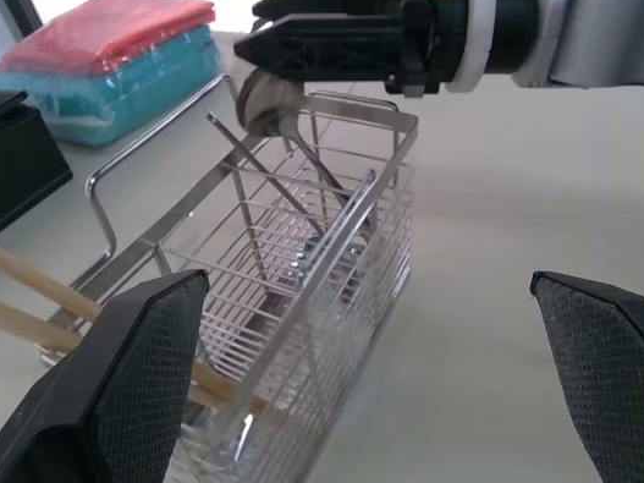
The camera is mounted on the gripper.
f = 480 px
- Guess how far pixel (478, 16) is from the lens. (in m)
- 0.209 m
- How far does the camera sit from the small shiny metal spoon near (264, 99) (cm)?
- 23.4 cm
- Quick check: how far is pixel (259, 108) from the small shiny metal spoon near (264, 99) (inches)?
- 0.2 in
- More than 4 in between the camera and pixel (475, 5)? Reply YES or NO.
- YES
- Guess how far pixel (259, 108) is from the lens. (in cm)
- 23.6 cm
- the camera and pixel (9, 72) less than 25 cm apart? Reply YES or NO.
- NO
